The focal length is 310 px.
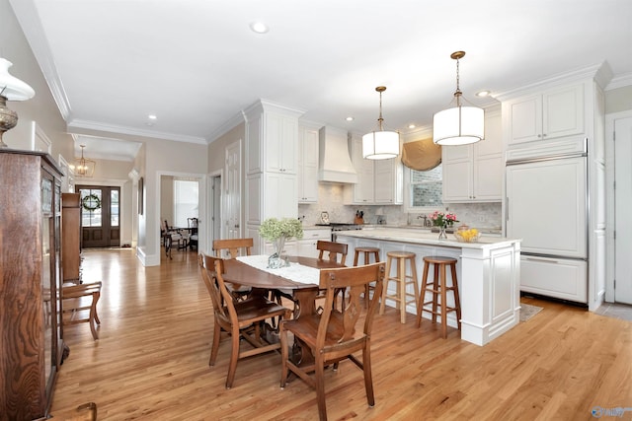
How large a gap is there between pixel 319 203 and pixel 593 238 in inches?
163

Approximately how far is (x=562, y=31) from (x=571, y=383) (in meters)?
2.96

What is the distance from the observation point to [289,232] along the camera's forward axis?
2506mm

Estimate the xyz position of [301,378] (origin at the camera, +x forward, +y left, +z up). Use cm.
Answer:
(198, 9, -108)

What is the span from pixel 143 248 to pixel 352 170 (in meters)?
4.83

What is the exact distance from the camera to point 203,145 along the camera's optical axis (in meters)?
6.97

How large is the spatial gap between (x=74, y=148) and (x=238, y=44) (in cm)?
660

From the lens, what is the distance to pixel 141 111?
5055mm

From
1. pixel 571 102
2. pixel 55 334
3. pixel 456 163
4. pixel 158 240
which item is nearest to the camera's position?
pixel 55 334

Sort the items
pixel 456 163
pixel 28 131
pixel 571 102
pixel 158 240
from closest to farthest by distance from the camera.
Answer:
pixel 28 131
pixel 571 102
pixel 456 163
pixel 158 240

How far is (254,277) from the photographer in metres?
2.21

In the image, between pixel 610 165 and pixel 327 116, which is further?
pixel 327 116

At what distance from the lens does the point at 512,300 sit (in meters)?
3.15

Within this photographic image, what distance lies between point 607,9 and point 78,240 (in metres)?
5.97

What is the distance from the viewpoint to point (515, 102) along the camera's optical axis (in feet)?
13.6

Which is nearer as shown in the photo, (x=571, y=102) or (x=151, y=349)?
(x=151, y=349)

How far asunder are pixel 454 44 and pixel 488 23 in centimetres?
36

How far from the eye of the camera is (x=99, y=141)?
23.3ft

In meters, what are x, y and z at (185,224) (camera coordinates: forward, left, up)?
(10.68, 4.56, -0.48)

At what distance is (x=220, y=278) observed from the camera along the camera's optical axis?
2039 mm

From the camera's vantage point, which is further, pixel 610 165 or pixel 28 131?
pixel 610 165

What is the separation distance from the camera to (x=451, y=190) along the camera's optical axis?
17.2ft

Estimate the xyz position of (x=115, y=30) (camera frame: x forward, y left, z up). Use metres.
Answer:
(2.79, 1.83, 1.64)
